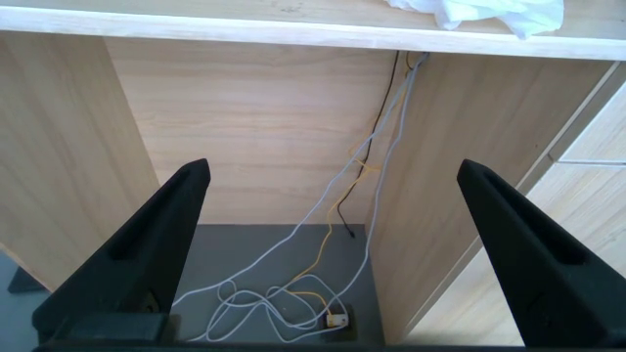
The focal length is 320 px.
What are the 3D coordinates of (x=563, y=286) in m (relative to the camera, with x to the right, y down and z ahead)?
(0.060, 0.024, 0.080)

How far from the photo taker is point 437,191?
0.710 meters

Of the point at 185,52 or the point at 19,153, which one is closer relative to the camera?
the point at 19,153

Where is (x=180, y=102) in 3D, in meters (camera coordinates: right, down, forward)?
(-0.353, -0.220, 0.869)

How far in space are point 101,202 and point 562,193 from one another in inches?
34.12

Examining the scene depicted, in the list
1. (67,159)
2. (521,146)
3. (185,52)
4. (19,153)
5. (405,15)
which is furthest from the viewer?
(185,52)

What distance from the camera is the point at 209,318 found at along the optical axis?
3.443ft

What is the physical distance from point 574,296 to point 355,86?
0.832 m

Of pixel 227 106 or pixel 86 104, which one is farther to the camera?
pixel 227 106

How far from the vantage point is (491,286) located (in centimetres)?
65.9

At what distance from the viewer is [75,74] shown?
0.657 m

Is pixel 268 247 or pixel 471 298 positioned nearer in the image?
pixel 471 298

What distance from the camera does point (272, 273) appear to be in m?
1.143

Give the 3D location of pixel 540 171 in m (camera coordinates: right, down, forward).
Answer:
(0.296, -0.018, 0.431)

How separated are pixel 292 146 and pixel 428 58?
44.2cm

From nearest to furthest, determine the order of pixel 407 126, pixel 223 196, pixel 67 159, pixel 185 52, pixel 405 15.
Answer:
pixel 405 15 → pixel 67 159 → pixel 185 52 → pixel 407 126 → pixel 223 196

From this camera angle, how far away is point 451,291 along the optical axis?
67.6 cm

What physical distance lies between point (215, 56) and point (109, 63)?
0.249 m

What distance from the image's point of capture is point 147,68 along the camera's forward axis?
799 mm

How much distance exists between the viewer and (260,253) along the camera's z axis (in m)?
1.186

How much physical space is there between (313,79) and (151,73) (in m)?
0.401

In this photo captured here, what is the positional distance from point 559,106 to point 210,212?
1071mm

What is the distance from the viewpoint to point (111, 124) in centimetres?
78.4
